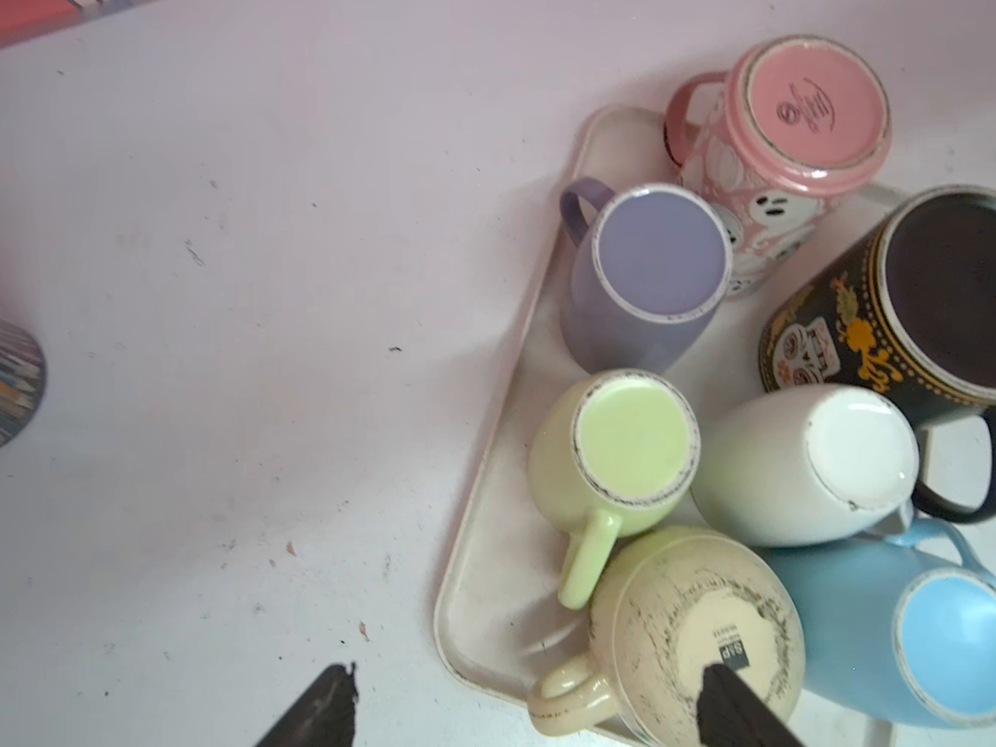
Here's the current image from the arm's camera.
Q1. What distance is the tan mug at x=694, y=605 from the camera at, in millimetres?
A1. 218 millimetres

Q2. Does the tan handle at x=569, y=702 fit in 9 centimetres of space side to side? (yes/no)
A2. Yes

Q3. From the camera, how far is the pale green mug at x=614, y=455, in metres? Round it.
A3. 0.22 metres

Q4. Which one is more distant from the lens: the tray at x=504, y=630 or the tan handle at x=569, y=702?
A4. The tray

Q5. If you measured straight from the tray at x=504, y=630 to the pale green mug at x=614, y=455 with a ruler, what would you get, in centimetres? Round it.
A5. 14 centimetres

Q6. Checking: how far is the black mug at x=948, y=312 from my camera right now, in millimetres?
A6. 231 millimetres

